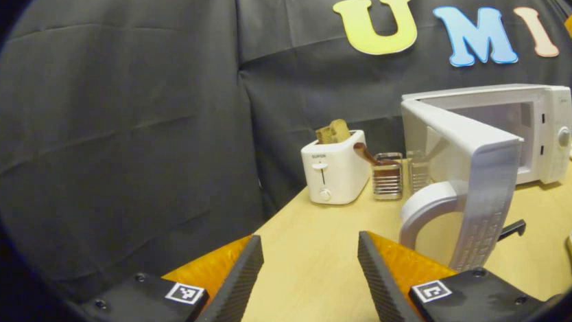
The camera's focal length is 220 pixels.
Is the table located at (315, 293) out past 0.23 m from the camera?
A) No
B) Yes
B
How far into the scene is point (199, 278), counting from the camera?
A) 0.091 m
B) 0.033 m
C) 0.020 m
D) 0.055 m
A
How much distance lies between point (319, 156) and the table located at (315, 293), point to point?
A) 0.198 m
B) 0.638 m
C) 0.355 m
C
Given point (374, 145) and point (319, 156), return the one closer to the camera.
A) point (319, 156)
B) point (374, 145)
A
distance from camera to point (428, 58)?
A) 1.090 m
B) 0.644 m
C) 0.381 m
B
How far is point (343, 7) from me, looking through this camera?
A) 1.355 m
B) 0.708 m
B
